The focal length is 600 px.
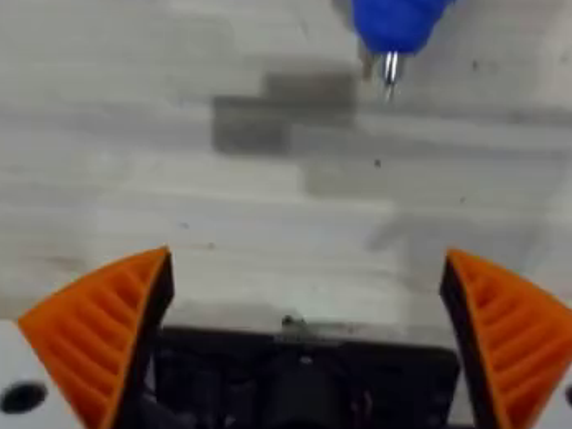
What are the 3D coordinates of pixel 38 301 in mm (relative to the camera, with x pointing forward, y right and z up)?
(392, -161, -57)

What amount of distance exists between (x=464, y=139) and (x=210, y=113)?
5.42 inches

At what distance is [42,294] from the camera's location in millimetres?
390

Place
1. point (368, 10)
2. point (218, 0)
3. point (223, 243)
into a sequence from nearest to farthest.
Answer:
1. point (368, 10)
2. point (218, 0)
3. point (223, 243)

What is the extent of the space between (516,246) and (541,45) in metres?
0.118

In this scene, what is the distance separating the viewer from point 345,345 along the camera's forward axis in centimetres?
39.0

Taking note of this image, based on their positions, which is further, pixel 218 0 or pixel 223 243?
pixel 223 243

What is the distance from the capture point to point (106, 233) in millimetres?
365

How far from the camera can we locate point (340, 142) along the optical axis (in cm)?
33.0

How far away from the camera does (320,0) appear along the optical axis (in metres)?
0.296

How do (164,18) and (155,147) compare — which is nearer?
(164,18)

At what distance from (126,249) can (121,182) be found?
0.152 ft

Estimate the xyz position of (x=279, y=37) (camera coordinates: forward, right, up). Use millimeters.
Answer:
(305, -3, 89)

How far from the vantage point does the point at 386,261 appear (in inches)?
14.42

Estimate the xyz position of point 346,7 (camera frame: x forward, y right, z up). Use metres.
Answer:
(0.297, 0.030, 0.101)

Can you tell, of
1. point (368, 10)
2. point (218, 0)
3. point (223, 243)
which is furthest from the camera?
point (223, 243)

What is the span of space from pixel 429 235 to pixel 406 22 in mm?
139

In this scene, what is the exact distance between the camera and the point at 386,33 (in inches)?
10.36

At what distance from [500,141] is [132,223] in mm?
215

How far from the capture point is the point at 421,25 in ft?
0.856

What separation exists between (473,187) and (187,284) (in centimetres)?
18.3

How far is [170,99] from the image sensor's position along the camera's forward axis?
32.3 cm

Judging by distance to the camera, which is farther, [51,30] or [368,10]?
[51,30]
